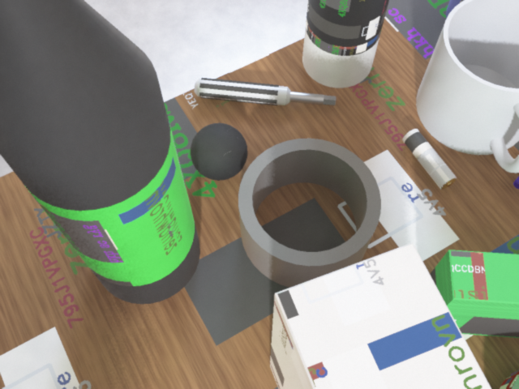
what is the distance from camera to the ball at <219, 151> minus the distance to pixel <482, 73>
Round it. -8 centimetres
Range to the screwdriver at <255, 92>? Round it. 46 centimetres
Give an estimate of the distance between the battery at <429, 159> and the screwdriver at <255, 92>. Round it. 15 centimetres
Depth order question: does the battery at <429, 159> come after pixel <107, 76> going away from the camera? yes
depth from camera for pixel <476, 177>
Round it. 44 centimetres
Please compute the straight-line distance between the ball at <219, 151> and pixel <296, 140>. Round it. 5 centimetres
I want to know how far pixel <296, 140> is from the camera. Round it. 40 centimetres
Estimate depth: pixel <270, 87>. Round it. 46 centimetres
